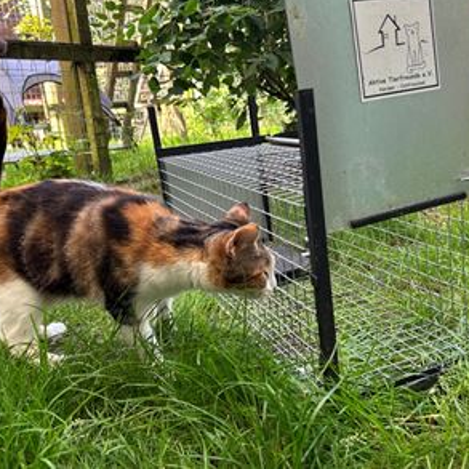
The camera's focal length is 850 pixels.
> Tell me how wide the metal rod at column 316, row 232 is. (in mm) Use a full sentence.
Side to side, the width of the metal rod at column 316, row 232 is about 20 mm.
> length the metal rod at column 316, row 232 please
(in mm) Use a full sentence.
The object referred to as the metal rod at column 316, row 232 is roughly 364 mm long.
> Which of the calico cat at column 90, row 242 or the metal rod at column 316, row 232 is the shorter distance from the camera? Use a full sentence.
Of the calico cat at column 90, row 242 and the metal rod at column 316, row 232, the lower depth value goes to the metal rod.
